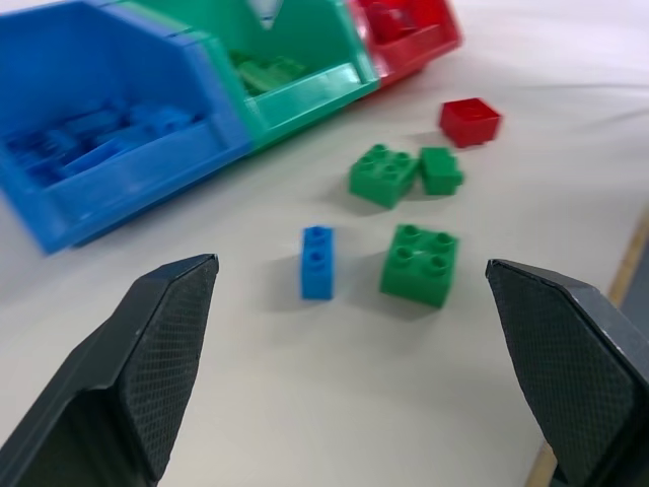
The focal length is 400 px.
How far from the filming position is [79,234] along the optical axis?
188 mm

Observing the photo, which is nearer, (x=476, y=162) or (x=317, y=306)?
(x=317, y=306)

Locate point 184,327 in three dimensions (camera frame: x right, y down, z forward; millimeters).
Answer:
(-28, 16, 79)

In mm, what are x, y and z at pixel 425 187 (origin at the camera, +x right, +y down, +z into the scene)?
(64, -37, 256)

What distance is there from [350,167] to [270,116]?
0.063m

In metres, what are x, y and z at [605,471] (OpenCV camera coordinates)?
(0.045, 0.036, 0.063)

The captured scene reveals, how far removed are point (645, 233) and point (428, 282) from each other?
136mm

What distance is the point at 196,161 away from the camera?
22.2cm

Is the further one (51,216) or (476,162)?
(476,162)

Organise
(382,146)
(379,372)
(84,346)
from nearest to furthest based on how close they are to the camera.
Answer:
(84,346)
(379,372)
(382,146)

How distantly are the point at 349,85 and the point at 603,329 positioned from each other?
0.867ft

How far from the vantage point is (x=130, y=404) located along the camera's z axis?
5.9cm

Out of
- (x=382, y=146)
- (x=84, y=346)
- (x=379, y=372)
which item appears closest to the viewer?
(x=84, y=346)

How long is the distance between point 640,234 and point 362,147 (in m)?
0.171

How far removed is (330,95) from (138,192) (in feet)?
0.489

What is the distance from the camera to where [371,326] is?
17.5 cm

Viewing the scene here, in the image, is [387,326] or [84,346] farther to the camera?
[387,326]

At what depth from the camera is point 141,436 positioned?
0.204 ft

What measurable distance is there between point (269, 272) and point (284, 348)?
44 mm

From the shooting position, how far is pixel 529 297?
0.275 feet

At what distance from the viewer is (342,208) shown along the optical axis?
23.5cm

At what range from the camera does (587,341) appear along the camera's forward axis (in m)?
0.066

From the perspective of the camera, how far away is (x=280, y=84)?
0.308 metres
